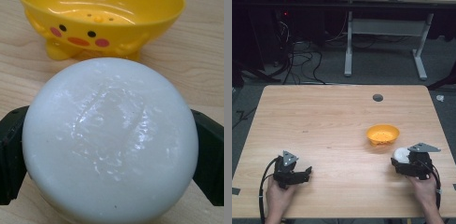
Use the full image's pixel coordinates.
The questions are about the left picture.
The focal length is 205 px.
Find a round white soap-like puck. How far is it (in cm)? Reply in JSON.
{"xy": [112, 140], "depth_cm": 6.8}
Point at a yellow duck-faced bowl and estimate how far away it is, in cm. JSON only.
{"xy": [101, 24], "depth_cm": 12.4}
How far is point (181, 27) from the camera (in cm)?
20.6
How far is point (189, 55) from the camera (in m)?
0.187
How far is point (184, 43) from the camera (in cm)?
19.5
